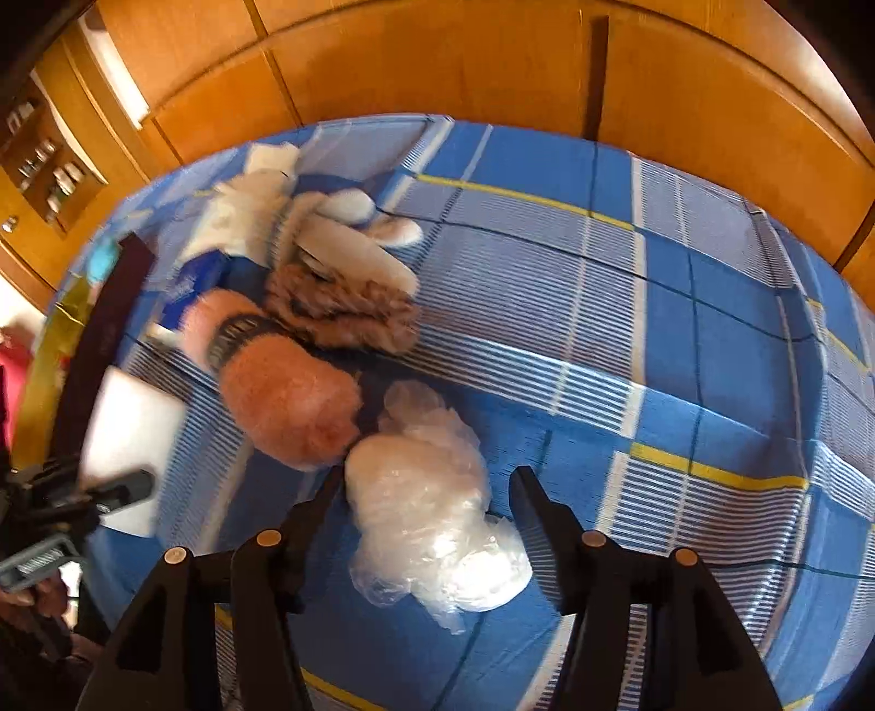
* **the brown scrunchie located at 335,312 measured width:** 33 mm
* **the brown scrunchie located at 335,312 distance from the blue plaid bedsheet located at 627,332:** 152 mm
